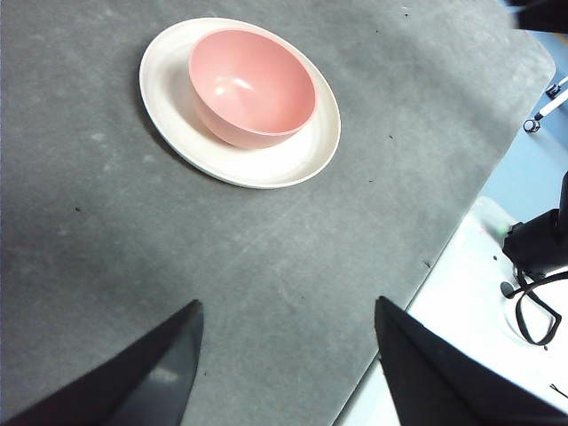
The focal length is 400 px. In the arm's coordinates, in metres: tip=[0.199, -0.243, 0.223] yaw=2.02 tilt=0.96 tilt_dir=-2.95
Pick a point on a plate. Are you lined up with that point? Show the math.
Plate: pixel (293, 160)
Where the gripper would land if lowered straight down: (194, 399)
Error right in the picture: about 0.068 m
Error up in the picture: about 0.218 m
Picture right, in the arm's axes = (cos(yaw), sin(yaw)) = (cos(2.02), sin(2.02)) = (-0.434, 0.901)
Picture up, in the arm's axes = (-sin(yaw), cos(yaw)) = (-0.901, -0.434)
Move = error right * picture right + error up * picture up = 0.068 * (-0.434, 0.901) + 0.218 * (-0.901, -0.434) = (-0.226, -0.033) m
Goal = tip + move = (0.199, -0.243) + (-0.226, -0.033) = (-0.027, -0.276) m
Length of the move = sqrt((-0.226)^2 + (-0.033)^2) = 0.228 m
Lined up (within 0.02 m)? 0.228 >= 0.02, so no
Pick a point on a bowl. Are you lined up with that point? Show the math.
Bowl: pixel (253, 84)
Where the gripper would land if lowered straight down: (194, 399)
Error right in the picture: about 0.020 m
Error up in the picture: about 0.295 m
Picture right, in the arm's axes = (cos(yaw), sin(yaw)) = (cos(2.02), sin(2.02)) = (-0.434, 0.901)
Picture up, in the arm's axes = (-sin(yaw), cos(yaw)) = (-0.901, -0.434)
Move = error right * picture right + error up * picture up = 0.020 * (-0.434, 0.901) + 0.295 * (-0.901, -0.434) = (-0.274, -0.110) m
Goal = tip + move = (0.199, -0.243) + (-0.274, -0.110) = (-0.075, -0.353) m
Length of the move = sqrt((-0.274)^2 + (-0.110)^2) = 0.295 m
Lined up (within 0.02 m)? 0.295 >= 0.02, so no
